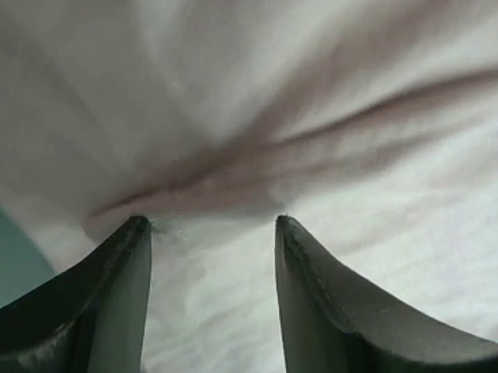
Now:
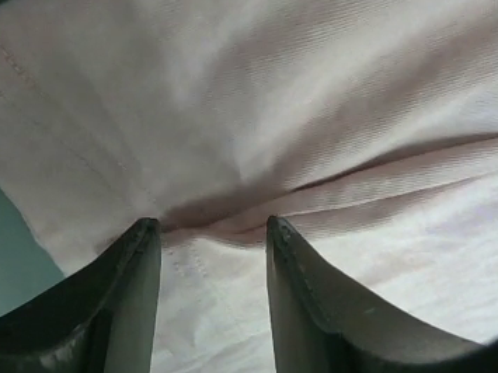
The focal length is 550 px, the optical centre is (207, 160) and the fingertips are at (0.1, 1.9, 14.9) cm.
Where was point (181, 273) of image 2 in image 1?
[166, 242]
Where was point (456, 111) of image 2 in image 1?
[468, 43]
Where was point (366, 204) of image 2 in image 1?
[365, 154]
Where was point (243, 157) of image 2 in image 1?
[229, 105]
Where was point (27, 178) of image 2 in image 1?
out of view
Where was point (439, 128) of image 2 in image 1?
[448, 64]
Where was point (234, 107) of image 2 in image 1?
[218, 44]
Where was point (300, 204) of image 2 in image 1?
[295, 158]
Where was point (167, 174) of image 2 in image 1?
[146, 127]
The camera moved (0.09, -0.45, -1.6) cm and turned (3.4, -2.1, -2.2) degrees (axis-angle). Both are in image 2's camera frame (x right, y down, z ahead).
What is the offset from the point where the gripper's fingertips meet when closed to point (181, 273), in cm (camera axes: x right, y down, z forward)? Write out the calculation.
Same point in image 1: (166, 242)
Lens distortion: small
With the camera's turn undone = (166, 242) rotated by (-3.4, 2.1, 2.2) degrees = (182, 274)
Parallax in x = 182 - 181 = 1 px, too small to triangulate
Depth ~ 16.5 cm
Right of the camera = (x - centre x) * depth / focal length = (181 - 207) * 16.5 / 550 = -0.8 cm
Down from the camera = (y - centre y) * depth / focal length = (273 - 160) * 16.5 / 550 = 3.4 cm
From the fingertips = (right, down, depth) - fingertips = (-0.8, 3.4, 16.5) - (0.1, 1.9, 14.9) = (-0.9, 1.5, 1.6) cm
Would closing now pinch that exact spot? no
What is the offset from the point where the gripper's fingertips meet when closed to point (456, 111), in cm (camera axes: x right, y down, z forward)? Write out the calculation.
Same point in image 1: (468, 43)
Lens distortion: small
With the camera's turn undone = (468, 43) rotated by (-3.4, 2.1, 2.2) degrees = (494, 85)
Parallax in x = 494 - 456 = 38 px
Pixels from centre = 494 - 207 = 287 px
Depth = (focal length * move right - pixels from centre * move ahead) / parallax = (550 * 0.09 - 287 * (-1.6)) / 38 = (49.5 - (-459.2)) / 38 = 508.7 / 38 = 13.4 cm
Right of the camera = (x - centre x) * depth / focal length = (456 - 207) * 13.4 / 550 = 6.1 cm
Down from the camera = (y - centre y) * depth / focal length = (111 - 160) * 13.4 / 550 = -1.2 cm
From the fingertips = (right, down, depth) - fingertips = (6.1, -1.2, 13.4) - (0.1, 1.9, 14.9) = (6.0, -3.1, -1.5) cm
Would closing now pinch that exact spot? no
